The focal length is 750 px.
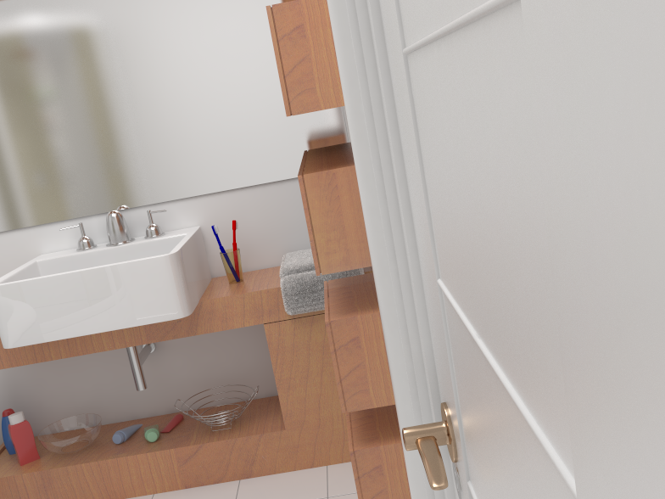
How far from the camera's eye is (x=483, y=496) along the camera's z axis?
660 millimetres

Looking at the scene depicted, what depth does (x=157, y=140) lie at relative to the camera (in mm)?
2886

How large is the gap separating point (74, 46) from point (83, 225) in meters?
0.68

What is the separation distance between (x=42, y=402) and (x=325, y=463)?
4.05 ft

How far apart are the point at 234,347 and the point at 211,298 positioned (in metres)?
0.46

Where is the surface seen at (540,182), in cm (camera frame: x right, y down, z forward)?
(8, -3, 31)

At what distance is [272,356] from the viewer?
270cm

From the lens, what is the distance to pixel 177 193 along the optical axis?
9.60 feet

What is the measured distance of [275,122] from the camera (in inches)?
113

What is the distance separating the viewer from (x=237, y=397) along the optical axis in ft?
9.76

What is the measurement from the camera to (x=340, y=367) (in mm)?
1858

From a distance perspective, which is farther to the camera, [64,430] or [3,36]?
[64,430]

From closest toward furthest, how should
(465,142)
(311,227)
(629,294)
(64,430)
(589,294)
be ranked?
(629,294) → (589,294) → (465,142) → (311,227) → (64,430)

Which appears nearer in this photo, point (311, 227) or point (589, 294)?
point (589, 294)

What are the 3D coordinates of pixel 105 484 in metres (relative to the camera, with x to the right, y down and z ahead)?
(-0.86, 0.88, 2.79)

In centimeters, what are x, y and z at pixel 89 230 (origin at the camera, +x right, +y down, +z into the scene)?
(-96, -8, 296)

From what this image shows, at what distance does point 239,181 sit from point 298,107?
1.22 meters

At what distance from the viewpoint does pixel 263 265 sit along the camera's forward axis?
3.00 metres

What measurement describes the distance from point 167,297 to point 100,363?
2.63 feet

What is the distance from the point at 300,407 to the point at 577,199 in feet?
8.41

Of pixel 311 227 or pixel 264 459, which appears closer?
pixel 311 227

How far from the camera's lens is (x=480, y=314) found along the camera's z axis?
0.51 m

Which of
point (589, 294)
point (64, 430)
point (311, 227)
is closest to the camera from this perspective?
point (589, 294)
